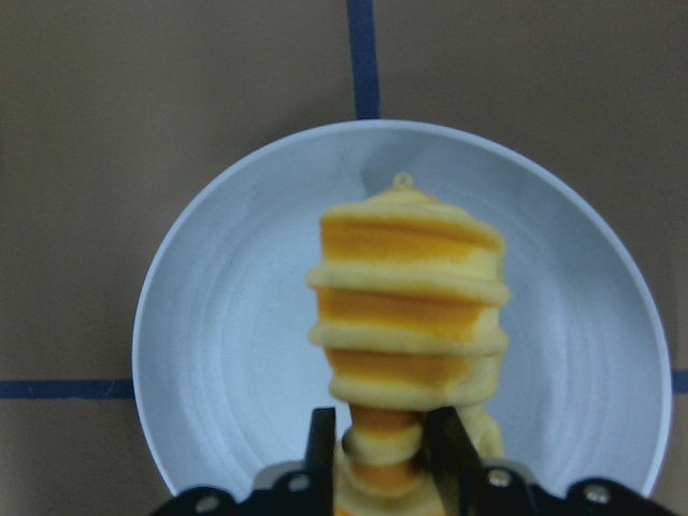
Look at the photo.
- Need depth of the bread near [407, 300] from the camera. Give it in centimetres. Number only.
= 15.9
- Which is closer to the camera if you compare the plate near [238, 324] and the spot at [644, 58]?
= spot at [644, 58]
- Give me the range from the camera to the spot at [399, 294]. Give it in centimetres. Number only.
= 15.8
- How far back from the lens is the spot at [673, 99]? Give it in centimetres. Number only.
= 17.8
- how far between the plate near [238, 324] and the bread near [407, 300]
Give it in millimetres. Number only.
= 96
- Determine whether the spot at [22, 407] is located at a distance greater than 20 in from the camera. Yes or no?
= no
